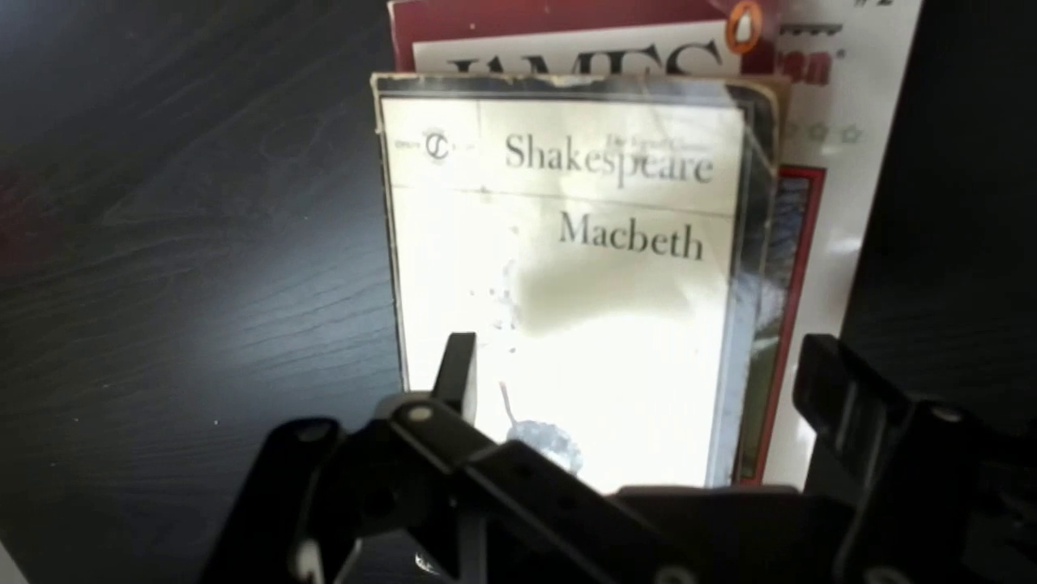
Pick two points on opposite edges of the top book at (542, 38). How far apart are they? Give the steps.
Real span ≈ 11.0 cm
Edges: (393, 38), (776, 38)
Apparent span = 776 - 393 = 383 px
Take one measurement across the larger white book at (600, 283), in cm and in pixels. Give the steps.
Real span ≈ 10.7 cm
Edges: (394, 282), (758, 285)
Apparent span = sqrt((758 - 394)^2 + (285 - 282)^2) = 364 px
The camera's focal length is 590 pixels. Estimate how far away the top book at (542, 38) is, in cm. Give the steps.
Depth = focal length * real span / apparent span = 590 * 11.0 / 383 = 16.9 cm
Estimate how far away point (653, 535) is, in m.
0.076
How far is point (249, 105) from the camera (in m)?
0.228
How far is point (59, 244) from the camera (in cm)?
29.5
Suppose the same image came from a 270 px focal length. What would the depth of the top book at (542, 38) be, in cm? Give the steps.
Depth = focal length * real span / apparent span = 270 * 11.0 / 383 = 7.8 cm
